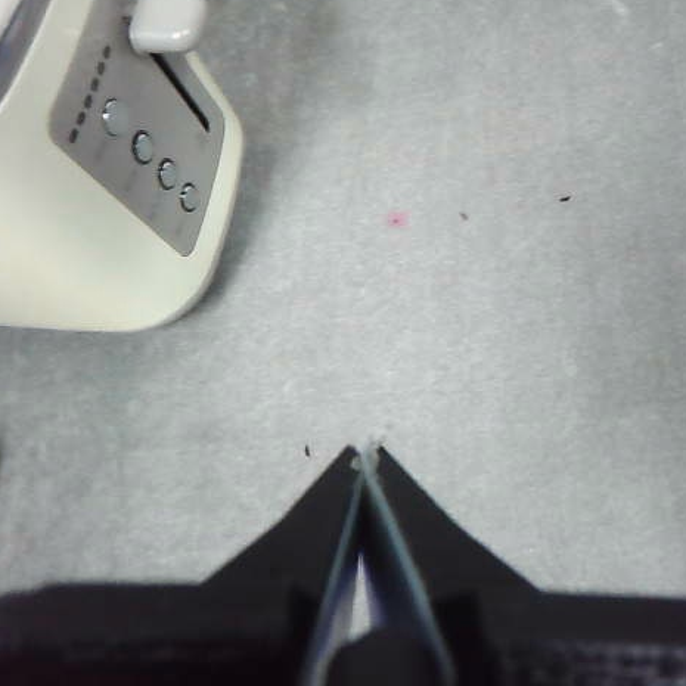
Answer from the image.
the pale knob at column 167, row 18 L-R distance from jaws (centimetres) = left by 7.9
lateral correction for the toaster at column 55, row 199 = left
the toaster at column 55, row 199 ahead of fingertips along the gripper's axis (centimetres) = 13.3
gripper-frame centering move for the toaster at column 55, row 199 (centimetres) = left by 11.8 / up by 2.8
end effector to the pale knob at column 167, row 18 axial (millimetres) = 167
